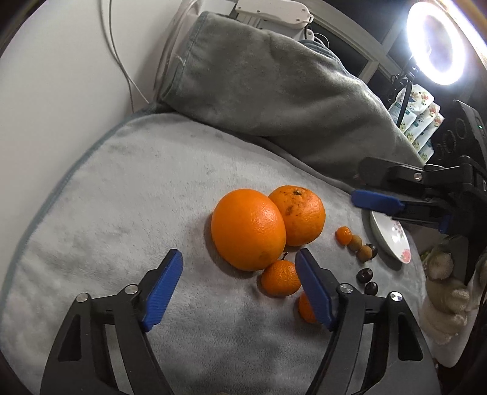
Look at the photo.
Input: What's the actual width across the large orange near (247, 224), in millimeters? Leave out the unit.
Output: 59
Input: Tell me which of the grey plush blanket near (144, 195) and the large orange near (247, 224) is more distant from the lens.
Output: grey plush blanket
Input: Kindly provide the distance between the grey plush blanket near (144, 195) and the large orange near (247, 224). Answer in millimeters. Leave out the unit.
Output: 107
